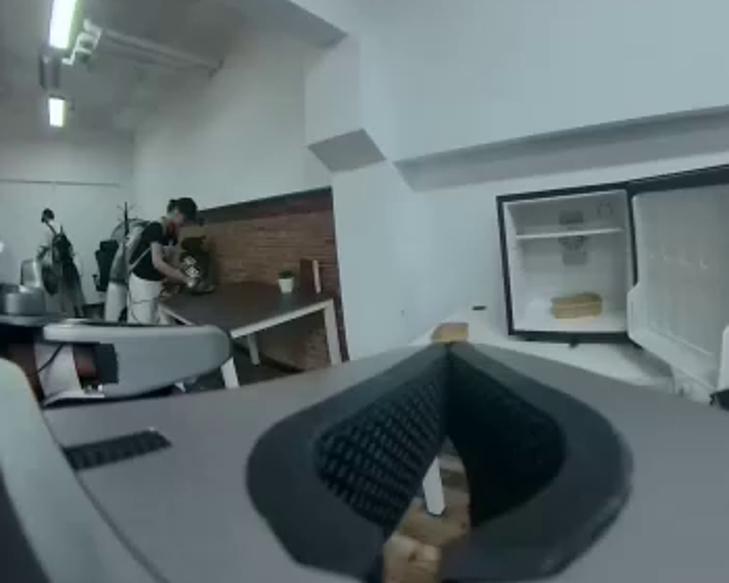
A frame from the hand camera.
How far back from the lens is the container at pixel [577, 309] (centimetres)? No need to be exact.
About 89 centimetres.
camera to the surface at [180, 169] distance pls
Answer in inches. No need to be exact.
132 inches or so.
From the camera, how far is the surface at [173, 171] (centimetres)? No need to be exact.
It's about 348 centimetres away.
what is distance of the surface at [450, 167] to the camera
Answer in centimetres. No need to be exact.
Roughly 138 centimetres from the viewpoint.
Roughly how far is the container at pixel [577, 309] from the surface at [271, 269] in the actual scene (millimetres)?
That's roughly 2259 millimetres.
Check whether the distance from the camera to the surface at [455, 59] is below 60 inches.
Yes.
